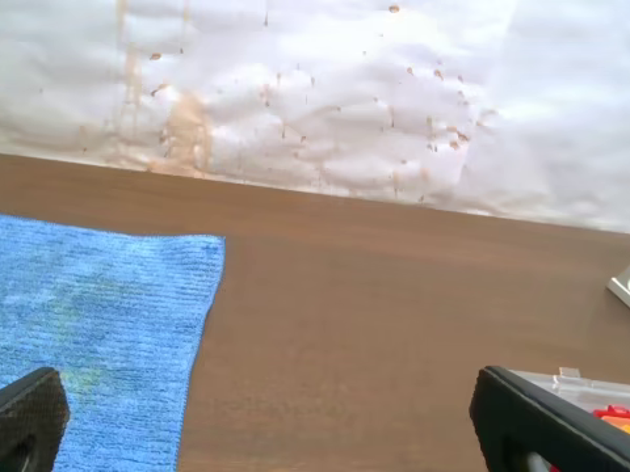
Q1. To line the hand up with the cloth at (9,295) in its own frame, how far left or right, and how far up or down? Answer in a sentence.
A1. Go 227 millimetres to the left and 131 millimetres down.

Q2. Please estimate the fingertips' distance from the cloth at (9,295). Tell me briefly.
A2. Distance from the fingertips to the cloth: 339 millimetres.

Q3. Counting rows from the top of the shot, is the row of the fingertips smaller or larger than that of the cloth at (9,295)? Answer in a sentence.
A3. The row number is larger for the fingertips.

